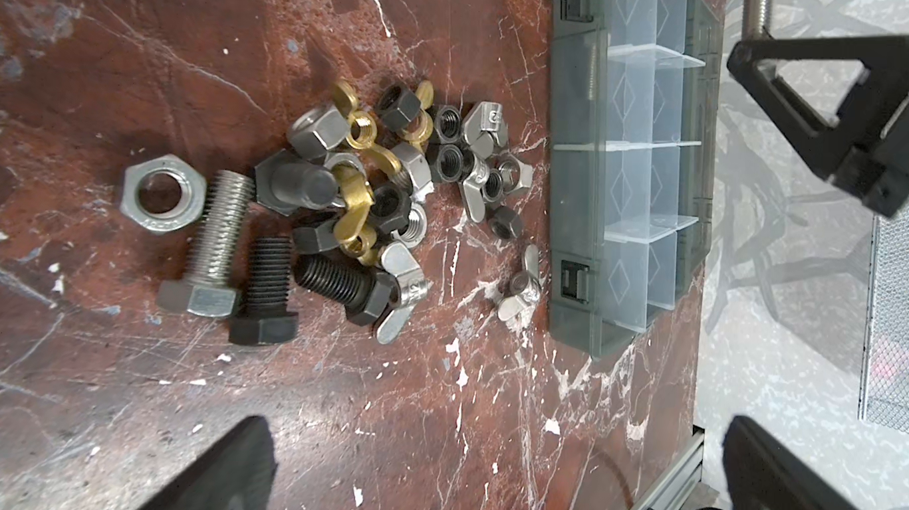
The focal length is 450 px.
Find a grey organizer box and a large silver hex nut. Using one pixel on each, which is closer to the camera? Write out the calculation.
Grey organizer box: pixel (634, 69), depth ~ 36.1 cm
Large silver hex nut: pixel (169, 166), depth ~ 15.5 cm
Depths: 15.5 < 36.1
Answer: large silver hex nut
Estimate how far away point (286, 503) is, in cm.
20.6
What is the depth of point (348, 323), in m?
0.23
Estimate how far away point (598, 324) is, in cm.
32.7
